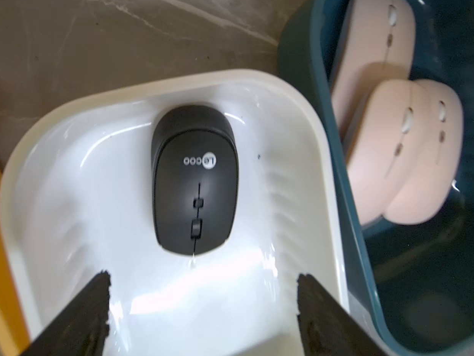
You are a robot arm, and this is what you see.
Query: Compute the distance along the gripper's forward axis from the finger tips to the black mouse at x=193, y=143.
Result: 80 millimeters
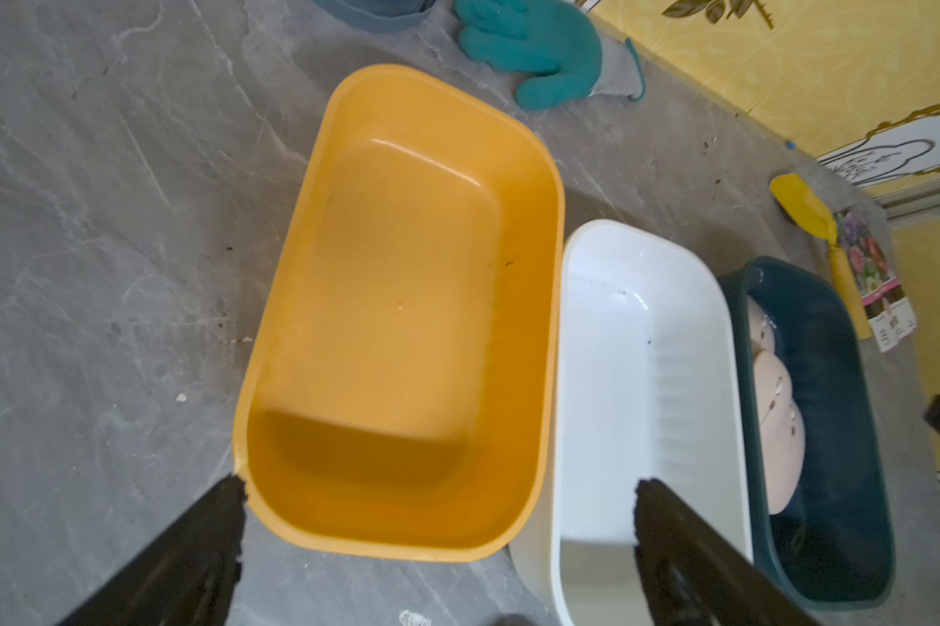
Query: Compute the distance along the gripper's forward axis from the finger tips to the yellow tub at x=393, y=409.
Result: 140 millimeters
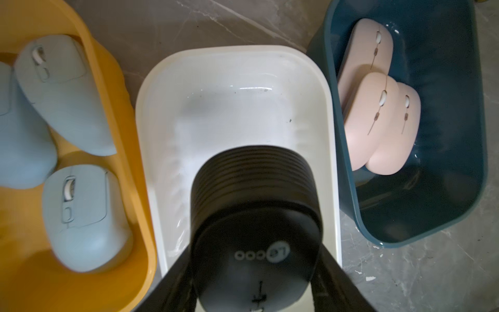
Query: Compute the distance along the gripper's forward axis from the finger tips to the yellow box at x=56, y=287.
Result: 44 millimeters
